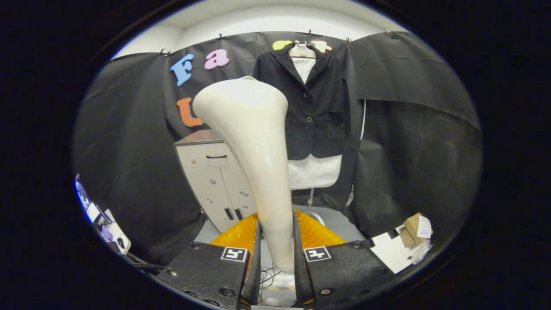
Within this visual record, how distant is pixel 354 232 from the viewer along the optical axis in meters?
1.06

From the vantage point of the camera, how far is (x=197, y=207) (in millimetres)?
1135

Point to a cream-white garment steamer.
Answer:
(253, 146)

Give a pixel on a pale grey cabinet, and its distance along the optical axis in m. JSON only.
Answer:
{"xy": [215, 176], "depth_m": 0.673}

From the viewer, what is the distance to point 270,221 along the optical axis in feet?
0.35

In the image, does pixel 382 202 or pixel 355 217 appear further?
pixel 355 217

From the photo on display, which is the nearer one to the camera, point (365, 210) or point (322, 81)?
point (322, 81)

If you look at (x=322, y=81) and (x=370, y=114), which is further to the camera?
(x=370, y=114)

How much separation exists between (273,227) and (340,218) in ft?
5.15

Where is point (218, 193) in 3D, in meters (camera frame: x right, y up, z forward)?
(-0.359, -0.246, 0.731)

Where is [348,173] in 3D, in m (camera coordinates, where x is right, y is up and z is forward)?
(0.657, -0.184, 1.196)

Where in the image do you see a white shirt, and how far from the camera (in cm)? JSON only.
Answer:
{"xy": [314, 169], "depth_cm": 61.8}

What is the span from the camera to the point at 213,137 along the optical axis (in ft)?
2.07

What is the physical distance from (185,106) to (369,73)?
57.55 inches

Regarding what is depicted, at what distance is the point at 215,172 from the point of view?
660mm

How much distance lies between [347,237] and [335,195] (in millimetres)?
569

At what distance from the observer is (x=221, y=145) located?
0.59 m

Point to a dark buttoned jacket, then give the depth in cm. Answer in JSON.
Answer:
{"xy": [317, 107], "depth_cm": 54.6}

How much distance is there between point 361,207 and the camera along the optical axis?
1103 millimetres

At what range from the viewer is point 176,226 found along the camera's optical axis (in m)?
0.87

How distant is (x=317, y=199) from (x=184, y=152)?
4.823 feet
